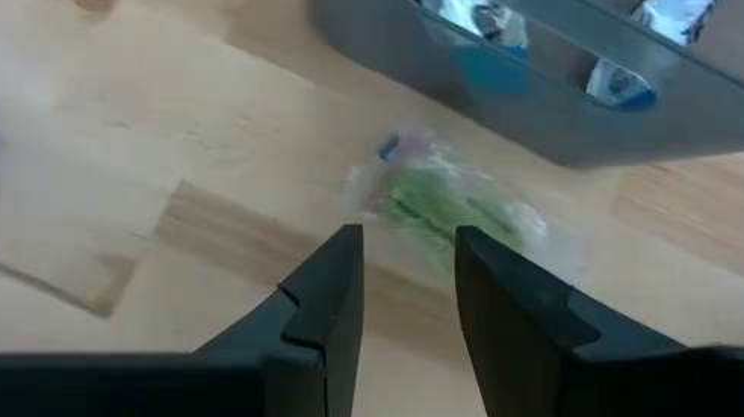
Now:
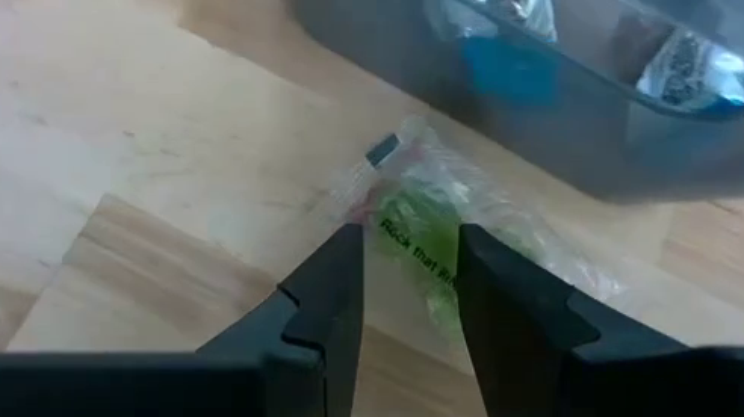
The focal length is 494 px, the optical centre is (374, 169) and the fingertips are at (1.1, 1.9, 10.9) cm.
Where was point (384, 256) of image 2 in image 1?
[395, 229]
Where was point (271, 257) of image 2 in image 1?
[314, 224]
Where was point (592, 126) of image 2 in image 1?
[552, 113]
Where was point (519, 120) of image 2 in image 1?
[497, 107]
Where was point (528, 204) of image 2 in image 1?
[506, 175]
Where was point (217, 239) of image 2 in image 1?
[272, 212]
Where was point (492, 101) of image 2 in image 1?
[476, 94]
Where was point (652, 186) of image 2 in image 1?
[601, 155]
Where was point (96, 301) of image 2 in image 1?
[183, 263]
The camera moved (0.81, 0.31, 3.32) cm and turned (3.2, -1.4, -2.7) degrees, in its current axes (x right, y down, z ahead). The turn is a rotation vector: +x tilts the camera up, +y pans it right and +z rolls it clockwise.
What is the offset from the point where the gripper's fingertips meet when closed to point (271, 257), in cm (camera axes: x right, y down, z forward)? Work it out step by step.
Match in image 1: (314, 224)
Lens distortion: small
Without the rotation = (314, 224) rotated by (-3.2, 1.4, 2.7) degrees = (323, 249)
Shift in x = 323 − 271 = 52 px
Pixels from centre = 323 − 374 = -51 px
Depth = (focal length × move right − pixels from centre × move ahead) ÷ shift = (494 × 0.81 − (-51) × 3.32) ÷ 52 = (400.14 − (-169.32)) ÷ 52 = 569.46 ÷ 52 = 11.0 cm
Right of the camera = (x − centre x) × depth ÷ focal length = (271 − 374) × 11.0 ÷ 494 = -2.3 cm
Down from the camera = (y − centre y) × depth ÷ focal length = (257 − 169) × 11.0 ÷ 494 = 2.0 cm
From the fingertips = (right, down, depth) − fingertips = (-2.3, 2.0, 11.0) − (1.1, 1.9, 10.9) = (-3.4, 0.1, 0.1) cm
Between the fingers? maybe
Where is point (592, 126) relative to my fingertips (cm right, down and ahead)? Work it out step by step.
Match in image 1: (552, 113)
Lens distortion: small
Without the rotation = (552, 113) rotated by (-3.2, 1.4, 2.7) degrees = (567, 149)
Shift in x = 567 − 592 = -25 px
Pixels from centre = 567 − 374 = 193 px
Depth = (focal length × move right − pixels from centre × move ahead) ÷ shift = (494 × 0.81 − 193 × 3.32) ÷ (-25) = (400.14 − 640.76) ÷ (-25) = -240.62 ÷ (-25) = 9.6 cm
Right of the camera = (x − centre x) × depth ÷ focal length = (592 − 374) × 9.6 ÷ 494 = 4.2 cm
Down from the camera = (y − centre y) × depth ÷ focal length = (126 − 169) × 9.6 ÷ 494 = -0.8 cm
From the fingertips = (right, down, depth) − fingertips = (4.2, -0.8, 9.6) − (1.1, 1.9, 10.9) = (3.1, -2.7, -1.3) cm
Between the fingers? no
